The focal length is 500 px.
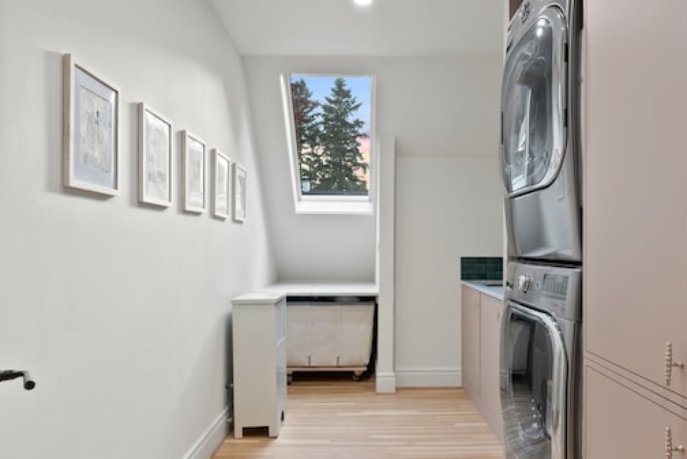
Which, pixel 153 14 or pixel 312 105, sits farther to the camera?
pixel 312 105

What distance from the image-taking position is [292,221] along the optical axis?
4.91m

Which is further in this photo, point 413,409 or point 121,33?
point 413,409

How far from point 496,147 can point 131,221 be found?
308 cm

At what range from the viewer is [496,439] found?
2918 mm

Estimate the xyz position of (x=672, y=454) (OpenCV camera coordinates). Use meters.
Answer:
(0.62, 0.43, 0.90)

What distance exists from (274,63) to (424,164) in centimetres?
141

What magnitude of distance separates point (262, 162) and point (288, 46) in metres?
1.15

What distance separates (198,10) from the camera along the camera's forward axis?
2799 millimetres

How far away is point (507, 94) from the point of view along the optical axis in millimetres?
1909

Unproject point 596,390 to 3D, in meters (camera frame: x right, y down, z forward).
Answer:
(0.64, 0.41, 1.23)

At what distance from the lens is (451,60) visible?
149 inches

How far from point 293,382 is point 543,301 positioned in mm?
3153

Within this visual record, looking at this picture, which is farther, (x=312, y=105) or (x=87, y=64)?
(x=312, y=105)

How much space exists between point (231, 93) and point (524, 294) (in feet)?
8.38

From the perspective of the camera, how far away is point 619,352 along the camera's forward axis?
1.11m

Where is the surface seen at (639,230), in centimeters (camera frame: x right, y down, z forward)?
(63, 0, 103)

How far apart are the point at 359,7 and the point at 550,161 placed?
1972 millimetres

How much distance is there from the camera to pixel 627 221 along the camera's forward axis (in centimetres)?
108

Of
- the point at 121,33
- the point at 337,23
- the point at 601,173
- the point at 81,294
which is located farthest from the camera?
the point at 337,23

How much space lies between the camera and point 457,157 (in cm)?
418

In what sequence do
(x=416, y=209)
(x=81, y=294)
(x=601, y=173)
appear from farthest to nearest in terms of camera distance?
(x=416, y=209) → (x=81, y=294) → (x=601, y=173)

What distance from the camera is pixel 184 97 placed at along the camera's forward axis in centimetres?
257
